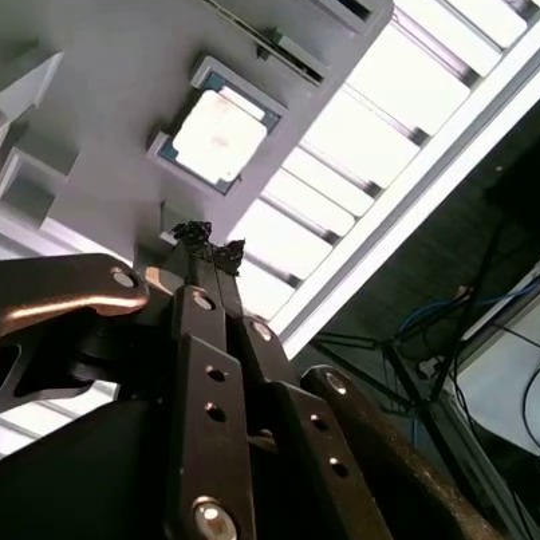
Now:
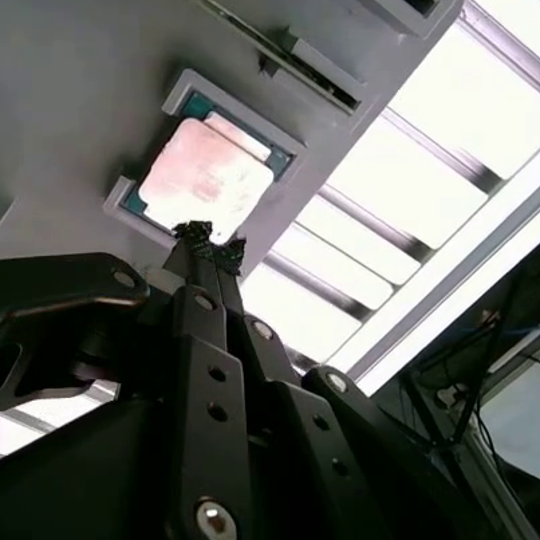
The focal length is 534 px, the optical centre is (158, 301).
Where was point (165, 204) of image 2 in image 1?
[191, 152]
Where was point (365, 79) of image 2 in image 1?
[328, 63]
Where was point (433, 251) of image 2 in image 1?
[383, 190]
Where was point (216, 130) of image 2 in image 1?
[227, 98]
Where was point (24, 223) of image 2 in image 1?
[86, 169]
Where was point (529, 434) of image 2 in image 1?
[502, 401]
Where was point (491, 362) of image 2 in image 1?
[464, 330]
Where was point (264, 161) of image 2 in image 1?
[260, 120]
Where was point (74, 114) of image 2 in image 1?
[127, 88]
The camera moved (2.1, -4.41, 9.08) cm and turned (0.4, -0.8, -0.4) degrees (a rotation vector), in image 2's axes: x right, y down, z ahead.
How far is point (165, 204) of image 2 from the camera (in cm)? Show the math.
In image 1: (191, 152)
Lens distortion: small
With the camera's turn undone = (191, 152) rotated by (-0.4, 0.8, 0.4) degrees = (199, 156)
Parallax in y = 156 - 204 = -48 px
Pixels from centre = 156 - 301 = -145 px
Depth = (focal length × move down - pixels from centre × move ahead) / parallax = (534 × (-4.41) - (-145) × 9.08) / (-48) = (-2354.94 - (-1316.6)) / (-48) = -1038.34 / (-48) = 21.6 cm
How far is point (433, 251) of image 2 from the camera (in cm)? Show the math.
In image 1: (383, 190)
Lens distortion: small
With the camera's turn undone = (383, 190) rotated by (-0.4, 0.8, 0.4) degrees = (392, 195)
Parallax in y = 195 - 251 = -56 px
Pixels from centre = 195 - 301 = -106 px
Depth = (focal length × move down - pixels from centre × move ahead) / parallax = (534 × (-4.41) - (-106) × 9.08) / (-56) = (-2354.94 - (-962.48)) / (-56) = -1392.46 / (-56) = 24.9 cm
